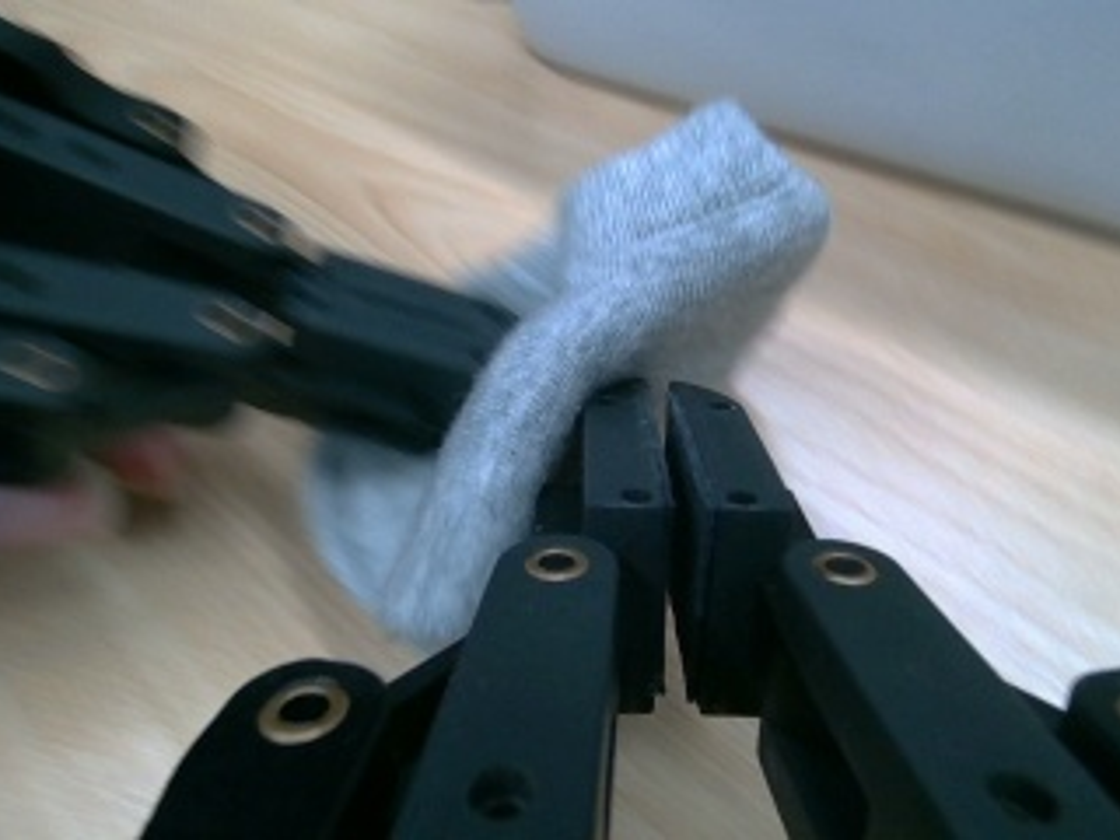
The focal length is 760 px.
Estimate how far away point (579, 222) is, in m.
0.10
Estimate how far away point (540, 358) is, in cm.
9.4
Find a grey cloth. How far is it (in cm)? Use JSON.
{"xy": [642, 292], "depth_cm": 9.2}
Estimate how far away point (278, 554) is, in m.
0.14
